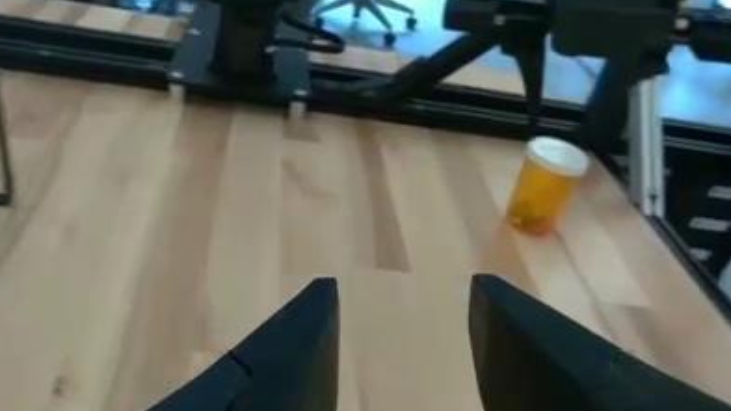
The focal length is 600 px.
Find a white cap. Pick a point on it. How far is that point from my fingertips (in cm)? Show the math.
Where the fingertips would meet: at (404, 305), depth ≈ 11.0 cm
White cap: at (555, 155), depth ≈ 44.3 cm
Forward = object depth - fingertip depth = 44.3 - 11.0 = 33.3 cm
Right of the fingertips ≈ 14.2 cm
Down from the fingertips ≈ -5.2 cm
Distance = √(forward² + right² + down²) = √(33.3² + 14.2² + (-5.2)²) = 36.6 cm
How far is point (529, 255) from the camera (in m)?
0.446
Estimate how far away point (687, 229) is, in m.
0.679
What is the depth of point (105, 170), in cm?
42.7
